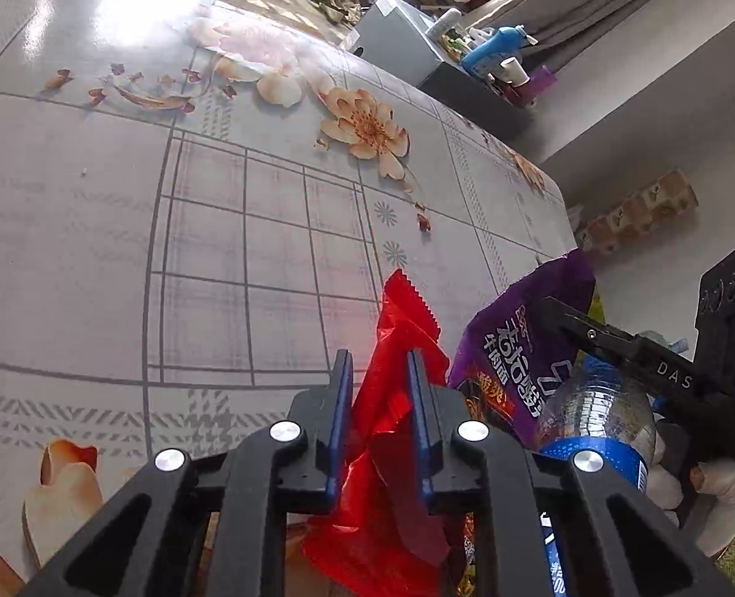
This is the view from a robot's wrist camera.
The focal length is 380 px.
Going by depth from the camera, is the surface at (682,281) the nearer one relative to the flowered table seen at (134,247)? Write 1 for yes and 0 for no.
0
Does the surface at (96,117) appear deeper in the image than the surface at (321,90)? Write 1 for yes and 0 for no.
0
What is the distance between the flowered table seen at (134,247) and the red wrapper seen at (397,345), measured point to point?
3.5 in
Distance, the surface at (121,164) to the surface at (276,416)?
4.0 in
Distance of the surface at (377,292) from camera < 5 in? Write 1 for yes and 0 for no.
0
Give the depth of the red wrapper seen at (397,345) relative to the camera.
4.7 in
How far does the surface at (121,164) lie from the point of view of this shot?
4.2 in
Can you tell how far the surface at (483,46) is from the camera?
29.8 in
